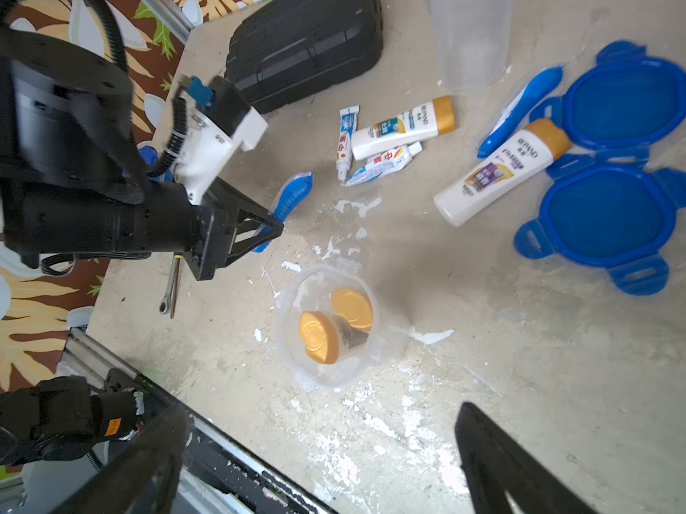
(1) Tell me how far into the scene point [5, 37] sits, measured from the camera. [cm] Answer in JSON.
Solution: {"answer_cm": 13.1}
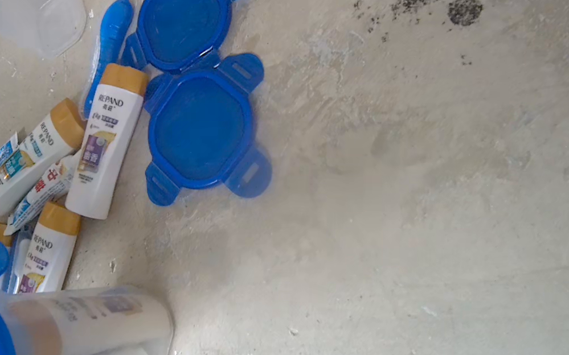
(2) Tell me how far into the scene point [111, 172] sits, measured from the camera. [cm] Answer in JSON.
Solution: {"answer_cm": 29.0}
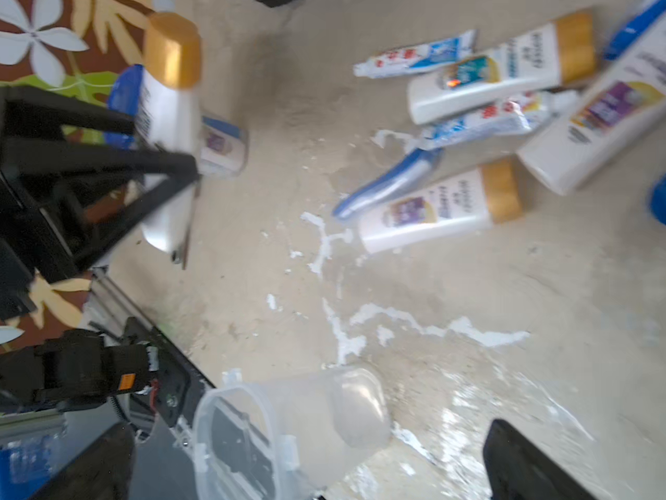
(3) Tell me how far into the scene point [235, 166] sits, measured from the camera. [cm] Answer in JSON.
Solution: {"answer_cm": 43.9}
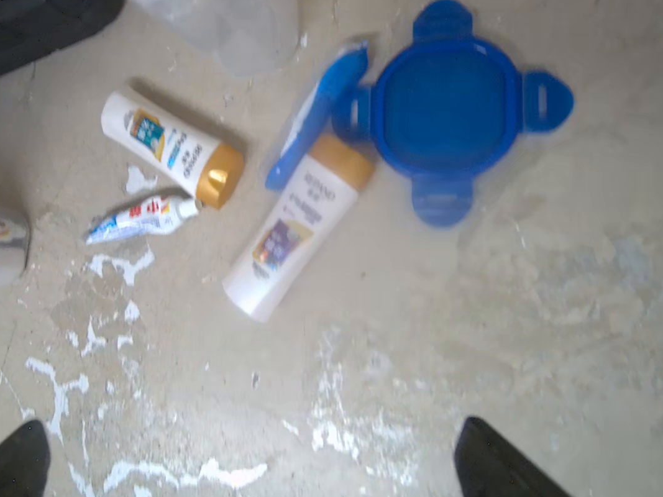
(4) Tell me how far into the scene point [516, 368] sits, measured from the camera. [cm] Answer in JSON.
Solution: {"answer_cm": 27.0}
